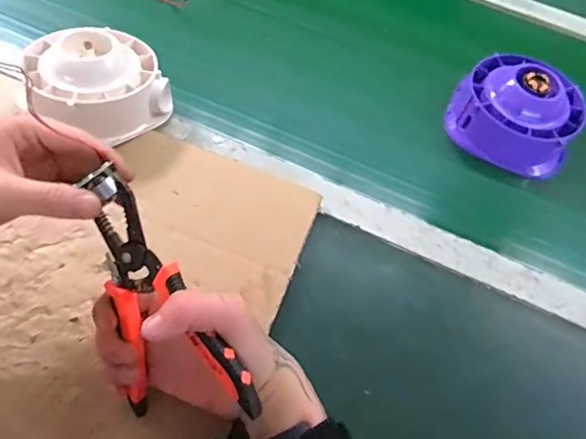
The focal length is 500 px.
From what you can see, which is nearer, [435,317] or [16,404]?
[16,404]

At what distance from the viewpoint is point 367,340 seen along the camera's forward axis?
0.425 meters

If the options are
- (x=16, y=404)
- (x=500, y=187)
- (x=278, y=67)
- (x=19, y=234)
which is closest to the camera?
(x=16, y=404)

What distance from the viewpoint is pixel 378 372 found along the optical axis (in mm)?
413

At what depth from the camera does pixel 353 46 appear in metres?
0.648

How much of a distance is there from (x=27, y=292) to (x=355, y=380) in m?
0.279

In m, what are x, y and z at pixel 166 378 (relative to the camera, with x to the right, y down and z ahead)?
(-0.090, 0.113, 0.353)

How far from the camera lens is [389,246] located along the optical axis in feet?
1.588

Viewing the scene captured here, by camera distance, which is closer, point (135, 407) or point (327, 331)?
point (135, 407)

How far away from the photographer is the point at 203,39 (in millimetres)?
637

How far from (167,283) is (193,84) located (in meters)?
0.361

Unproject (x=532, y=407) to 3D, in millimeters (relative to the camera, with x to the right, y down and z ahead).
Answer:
(193, 152, 416)

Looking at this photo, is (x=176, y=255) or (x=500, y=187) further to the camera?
(x=500, y=187)

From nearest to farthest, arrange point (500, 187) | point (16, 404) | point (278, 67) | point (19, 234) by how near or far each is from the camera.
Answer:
point (16, 404) → point (19, 234) → point (500, 187) → point (278, 67)

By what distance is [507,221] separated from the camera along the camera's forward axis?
0.530 metres

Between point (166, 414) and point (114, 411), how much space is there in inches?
1.53

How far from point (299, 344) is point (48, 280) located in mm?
217

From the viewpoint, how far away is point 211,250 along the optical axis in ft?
1.465

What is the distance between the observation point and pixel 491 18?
26.92 inches

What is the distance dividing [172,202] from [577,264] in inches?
15.89

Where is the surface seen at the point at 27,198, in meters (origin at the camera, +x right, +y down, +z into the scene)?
(-0.161, -0.013, 0.294)

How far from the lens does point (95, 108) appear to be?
17.77 inches

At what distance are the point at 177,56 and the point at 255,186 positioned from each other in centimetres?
24.3
